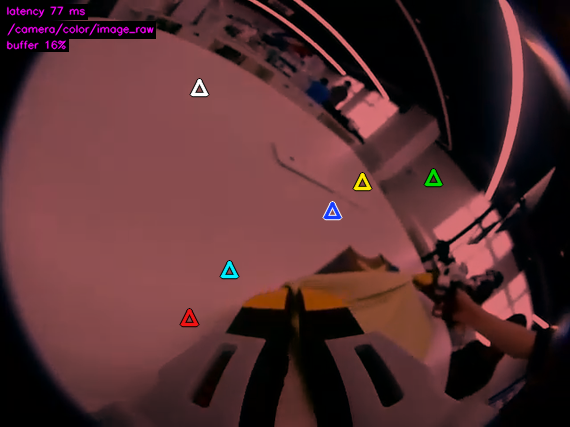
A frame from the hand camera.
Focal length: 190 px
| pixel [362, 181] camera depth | 0.607 m |
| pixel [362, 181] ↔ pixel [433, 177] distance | 4.457 m |
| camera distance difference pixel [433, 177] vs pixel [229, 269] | 3.534 m |
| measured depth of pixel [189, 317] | 0.073 m |
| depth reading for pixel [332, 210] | 0.278 m |
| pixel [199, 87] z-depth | 0.232 m |
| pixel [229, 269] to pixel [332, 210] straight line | 0.199 m |
